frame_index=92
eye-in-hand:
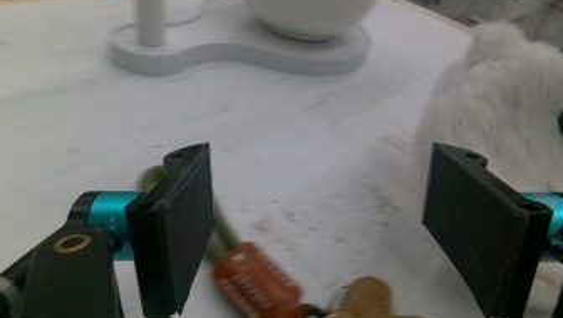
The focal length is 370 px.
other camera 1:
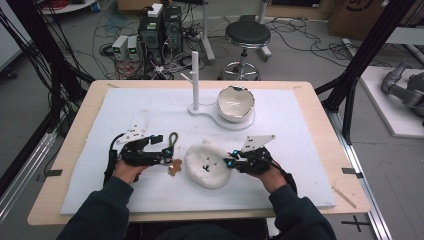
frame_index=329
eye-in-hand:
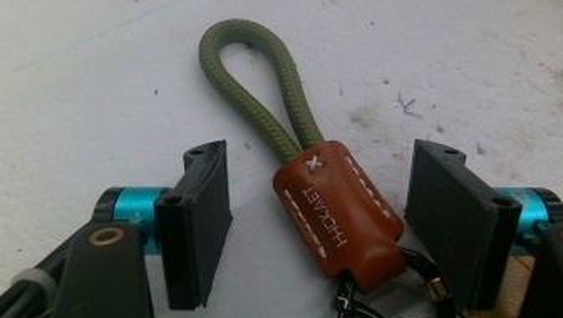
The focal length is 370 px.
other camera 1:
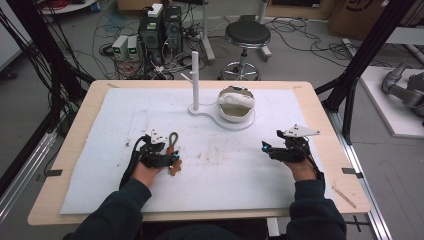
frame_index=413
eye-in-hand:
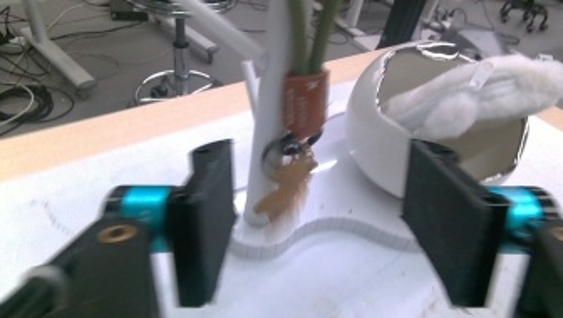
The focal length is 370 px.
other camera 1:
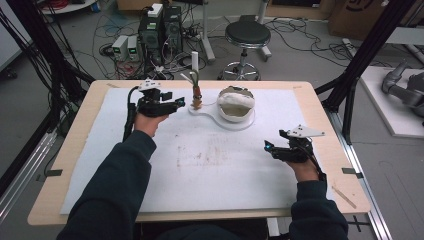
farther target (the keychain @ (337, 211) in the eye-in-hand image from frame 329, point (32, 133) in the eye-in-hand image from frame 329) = point (32, 133) in the eye-in-hand image from frame 329
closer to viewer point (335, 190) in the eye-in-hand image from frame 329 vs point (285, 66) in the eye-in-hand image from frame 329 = point (335, 190) in the eye-in-hand image from frame 329
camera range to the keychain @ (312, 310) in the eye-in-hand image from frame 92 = 0.138 metres
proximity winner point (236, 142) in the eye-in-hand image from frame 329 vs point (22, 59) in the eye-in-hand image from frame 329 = point (236, 142) in the eye-in-hand image from frame 329
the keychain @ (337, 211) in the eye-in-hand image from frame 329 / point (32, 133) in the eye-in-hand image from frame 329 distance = 0.105 metres
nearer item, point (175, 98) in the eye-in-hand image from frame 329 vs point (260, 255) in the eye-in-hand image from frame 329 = point (260, 255) in the eye-in-hand image from frame 329
